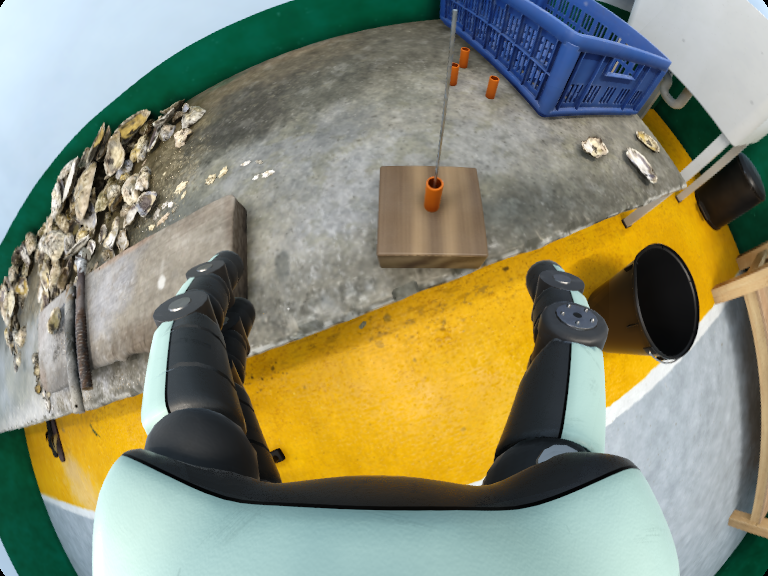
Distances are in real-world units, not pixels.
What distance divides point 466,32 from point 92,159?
846mm

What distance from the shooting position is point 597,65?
0.799 feet

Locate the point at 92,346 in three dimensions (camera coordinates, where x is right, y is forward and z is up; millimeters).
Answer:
(-451, 272, -90)

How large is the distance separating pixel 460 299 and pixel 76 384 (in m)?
0.847

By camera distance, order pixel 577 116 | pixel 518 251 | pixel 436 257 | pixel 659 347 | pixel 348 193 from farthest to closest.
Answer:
pixel 659 347
pixel 577 116
pixel 348 193
pixel 518 251
pixel 436 257

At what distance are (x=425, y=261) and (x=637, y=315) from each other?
516 millimetres

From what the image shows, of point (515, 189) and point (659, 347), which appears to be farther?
point (659, 347)

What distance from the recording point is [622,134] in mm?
349

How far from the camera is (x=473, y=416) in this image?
0.648 metres

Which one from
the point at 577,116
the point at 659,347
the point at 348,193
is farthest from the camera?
the point at 659,347

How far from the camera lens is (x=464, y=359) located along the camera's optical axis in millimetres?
688

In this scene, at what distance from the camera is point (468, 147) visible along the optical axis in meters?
0.348

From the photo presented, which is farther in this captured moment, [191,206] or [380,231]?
[191,206]

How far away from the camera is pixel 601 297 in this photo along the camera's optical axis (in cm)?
60.4

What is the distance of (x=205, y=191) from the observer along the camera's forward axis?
0.365m

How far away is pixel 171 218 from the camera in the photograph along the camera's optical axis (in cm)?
35.9

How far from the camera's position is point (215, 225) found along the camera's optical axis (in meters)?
0.298

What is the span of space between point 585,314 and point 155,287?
0.415 m

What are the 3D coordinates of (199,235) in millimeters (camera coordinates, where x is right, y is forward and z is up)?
(-226, 297, 64)

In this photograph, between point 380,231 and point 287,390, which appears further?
point 287,390

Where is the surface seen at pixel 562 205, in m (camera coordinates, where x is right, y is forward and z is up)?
(0.235, 0.317, 0.109)

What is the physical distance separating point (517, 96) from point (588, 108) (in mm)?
133

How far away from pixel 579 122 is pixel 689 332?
0.586m
